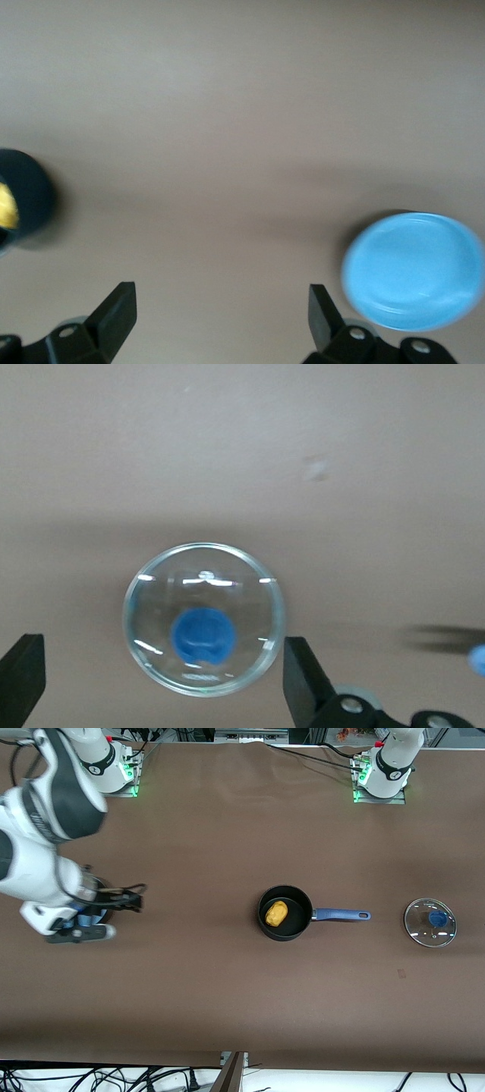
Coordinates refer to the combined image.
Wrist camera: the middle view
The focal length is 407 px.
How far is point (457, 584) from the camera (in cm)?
44.2
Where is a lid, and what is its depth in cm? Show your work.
Location: (204, 618)
Edge pixels: (123, 619), (283, 619)
Size in the image = 283 - 123 = 160 px
Physical size ≈ 17.7 cm
Depth = focal length * physical size / size in the image = 407 * 17.7 / 160 = 45.0 cm
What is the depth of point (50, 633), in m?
0.45
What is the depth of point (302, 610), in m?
0.45
